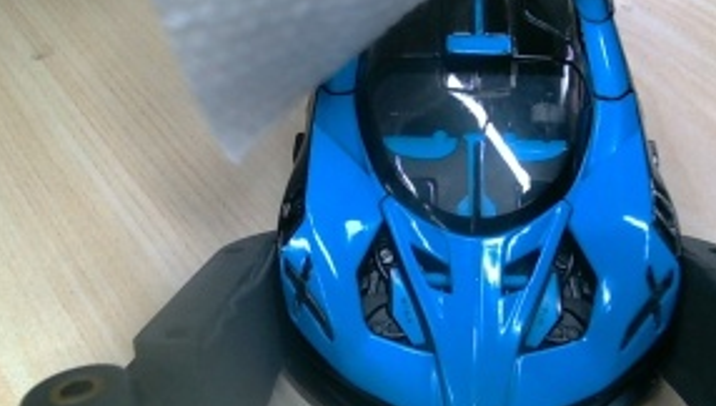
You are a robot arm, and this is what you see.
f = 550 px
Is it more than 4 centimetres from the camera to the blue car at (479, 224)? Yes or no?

Yes

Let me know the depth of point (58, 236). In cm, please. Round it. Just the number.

13

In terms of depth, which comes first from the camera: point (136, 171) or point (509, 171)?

point (509, 171)

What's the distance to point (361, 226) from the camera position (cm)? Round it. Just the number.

8

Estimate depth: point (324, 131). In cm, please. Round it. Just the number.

9

